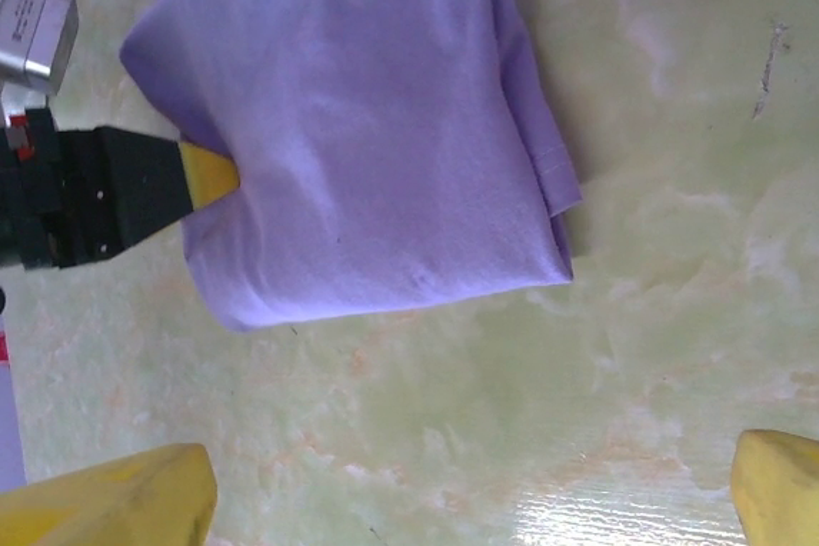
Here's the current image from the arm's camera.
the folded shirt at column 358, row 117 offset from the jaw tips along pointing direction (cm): 17.4
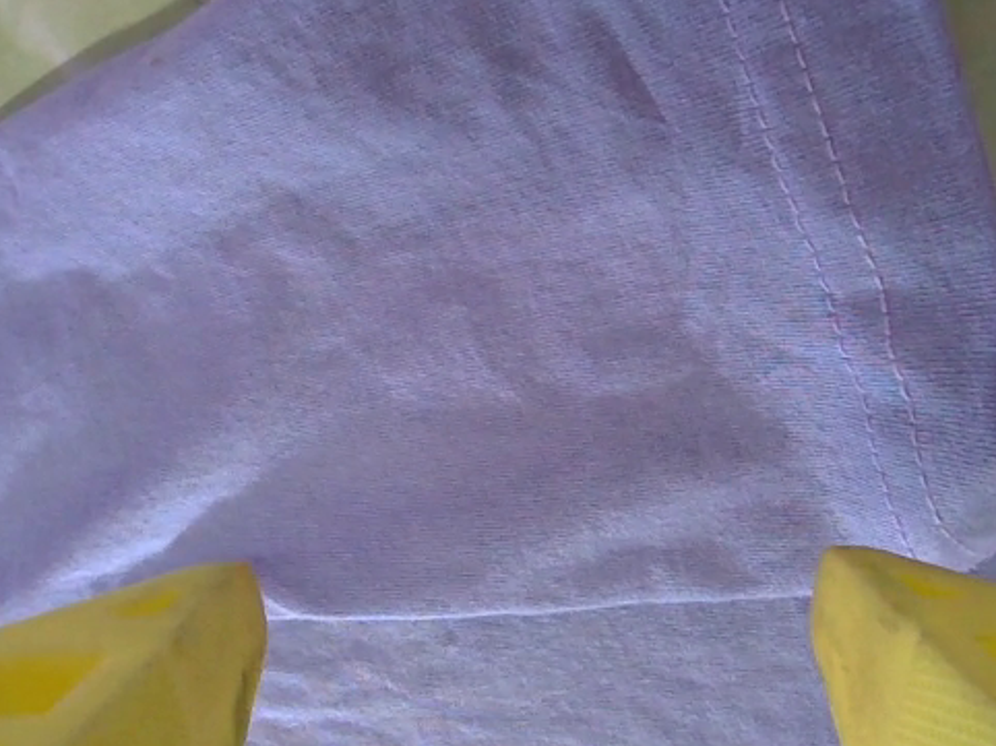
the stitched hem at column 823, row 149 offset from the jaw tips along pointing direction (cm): 3.2
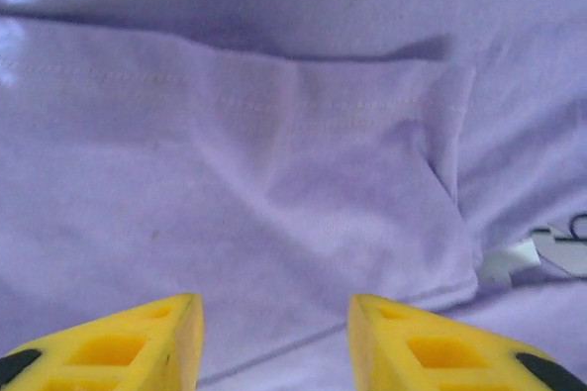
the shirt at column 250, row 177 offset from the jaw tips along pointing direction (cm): 5.6
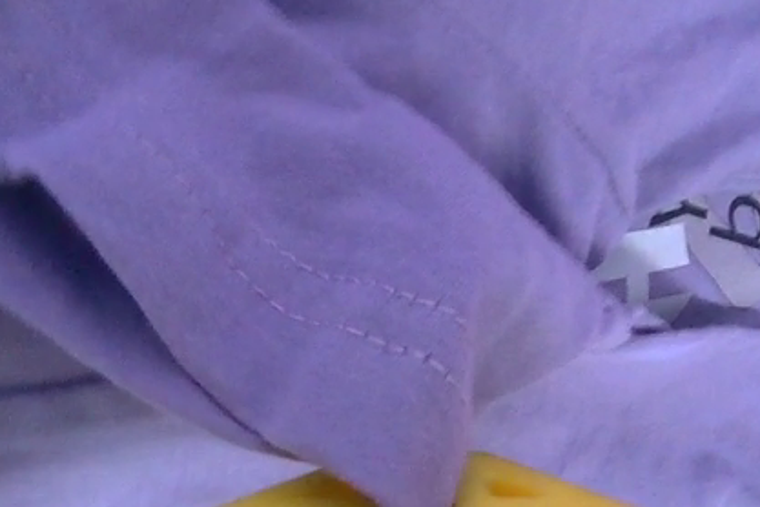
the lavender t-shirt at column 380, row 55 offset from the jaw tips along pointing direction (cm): 5.8
